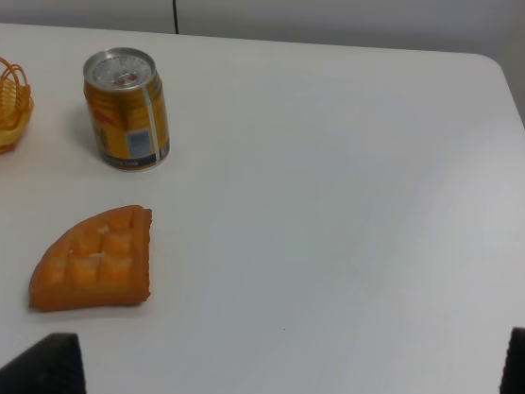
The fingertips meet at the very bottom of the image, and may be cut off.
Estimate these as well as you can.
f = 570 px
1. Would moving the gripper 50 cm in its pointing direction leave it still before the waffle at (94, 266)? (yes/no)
no
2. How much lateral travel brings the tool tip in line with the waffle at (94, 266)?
For the waffle at (94, 266): 14.2 cm left.
